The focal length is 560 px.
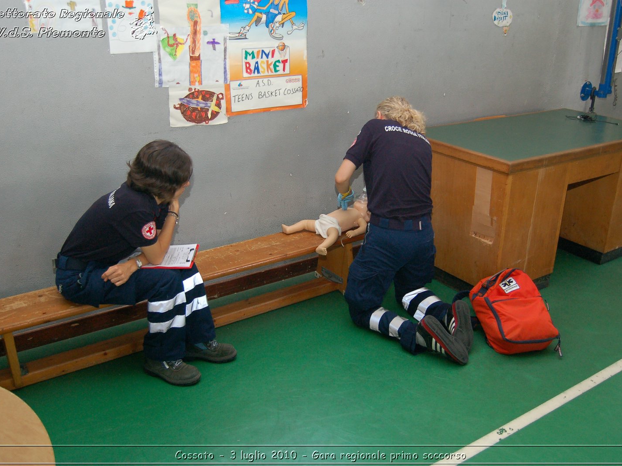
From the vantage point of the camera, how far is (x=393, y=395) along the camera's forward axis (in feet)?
9.15

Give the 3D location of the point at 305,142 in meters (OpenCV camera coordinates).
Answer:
(-0.04, -0.62, 3.80)

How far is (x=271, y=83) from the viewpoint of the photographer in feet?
11.5

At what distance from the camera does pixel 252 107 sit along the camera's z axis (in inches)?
137

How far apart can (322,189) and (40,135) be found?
1871mm

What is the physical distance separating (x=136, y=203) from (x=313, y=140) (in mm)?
1572

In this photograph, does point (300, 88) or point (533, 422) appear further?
point (300, 88)

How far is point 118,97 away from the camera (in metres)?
3.03

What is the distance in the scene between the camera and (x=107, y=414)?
2.65 meters

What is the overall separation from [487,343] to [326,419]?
1.15 metres

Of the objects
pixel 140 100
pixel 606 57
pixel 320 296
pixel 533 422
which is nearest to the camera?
pixel 533 422

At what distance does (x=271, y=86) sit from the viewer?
3.51 meters

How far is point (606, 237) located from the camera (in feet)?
13.7

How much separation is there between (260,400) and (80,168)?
156 cm

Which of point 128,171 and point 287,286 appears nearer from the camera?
point 128,171

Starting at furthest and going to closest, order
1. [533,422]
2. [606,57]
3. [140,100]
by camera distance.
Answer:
[606,57] > [140,100] > [533,422]

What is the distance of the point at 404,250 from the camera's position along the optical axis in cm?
313

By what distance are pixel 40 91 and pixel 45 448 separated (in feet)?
6.48

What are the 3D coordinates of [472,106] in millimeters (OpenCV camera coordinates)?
(1318, -1037, 4555)

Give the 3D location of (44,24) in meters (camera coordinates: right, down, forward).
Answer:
(-1.29, -1.01, 2.74)

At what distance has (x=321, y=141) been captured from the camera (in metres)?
3.87

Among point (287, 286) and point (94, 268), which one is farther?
point (287, 286)

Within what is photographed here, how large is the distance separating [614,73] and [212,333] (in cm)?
485
